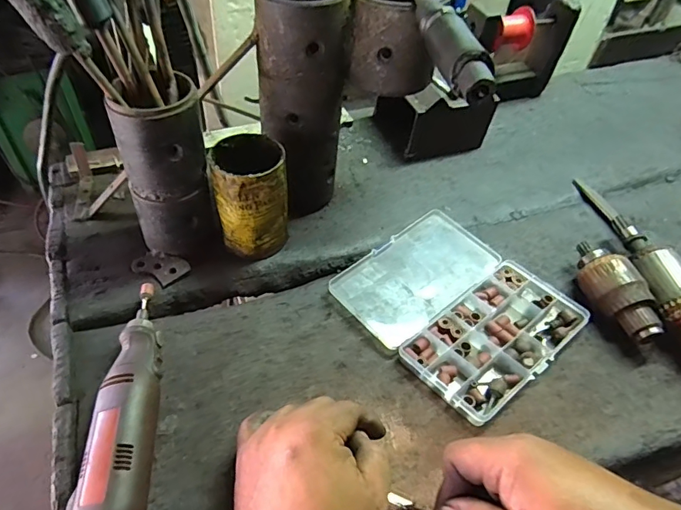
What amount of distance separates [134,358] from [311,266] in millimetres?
221

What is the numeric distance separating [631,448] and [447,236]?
0.265m

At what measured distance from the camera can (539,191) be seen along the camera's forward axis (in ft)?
2.064

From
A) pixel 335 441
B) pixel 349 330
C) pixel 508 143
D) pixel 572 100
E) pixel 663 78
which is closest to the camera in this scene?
pixel 335 441

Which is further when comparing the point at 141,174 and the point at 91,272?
the point at 91,272

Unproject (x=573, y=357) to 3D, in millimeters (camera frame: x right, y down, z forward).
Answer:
(222, 101, 467)

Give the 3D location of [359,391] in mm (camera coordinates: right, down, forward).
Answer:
(16, 127, 423)

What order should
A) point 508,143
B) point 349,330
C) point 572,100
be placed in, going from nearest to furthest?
point 349,330
point 508,143
point 572,100

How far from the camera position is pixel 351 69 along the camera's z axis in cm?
47.4

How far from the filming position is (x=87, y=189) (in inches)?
22.01

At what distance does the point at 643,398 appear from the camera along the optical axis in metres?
0.438

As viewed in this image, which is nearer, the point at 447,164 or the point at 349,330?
the point at 349,330

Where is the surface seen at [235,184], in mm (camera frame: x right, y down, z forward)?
(-101, -66, 437)

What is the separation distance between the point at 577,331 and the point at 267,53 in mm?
404

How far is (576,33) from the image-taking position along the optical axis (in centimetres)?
101.8

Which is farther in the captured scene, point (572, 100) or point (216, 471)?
point (572, 100)

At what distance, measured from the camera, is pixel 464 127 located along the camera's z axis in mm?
665

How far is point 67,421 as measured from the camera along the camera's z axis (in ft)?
1.172

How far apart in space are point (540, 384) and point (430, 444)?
0.125 m

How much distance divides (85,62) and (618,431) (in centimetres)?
53.7

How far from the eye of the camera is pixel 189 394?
1.309 ft

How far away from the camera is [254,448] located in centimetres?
31.1

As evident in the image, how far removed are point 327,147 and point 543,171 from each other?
1.047 ft
